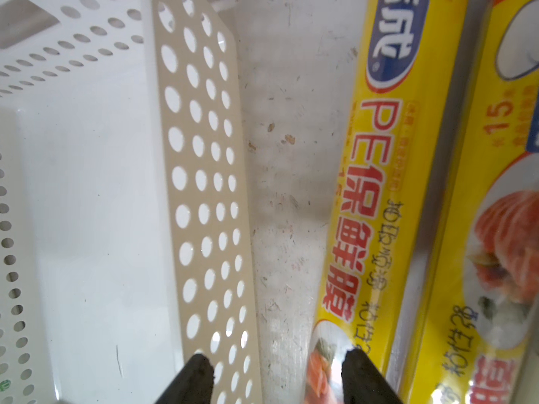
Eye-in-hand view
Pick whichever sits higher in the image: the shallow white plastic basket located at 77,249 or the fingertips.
The shallow white plastic basket located at 77,249
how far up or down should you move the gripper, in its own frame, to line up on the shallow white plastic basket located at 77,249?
3.2 centimetres down
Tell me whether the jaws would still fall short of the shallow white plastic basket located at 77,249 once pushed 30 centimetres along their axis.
No
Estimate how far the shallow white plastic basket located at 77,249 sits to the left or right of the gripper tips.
17.3 centimetres to the left
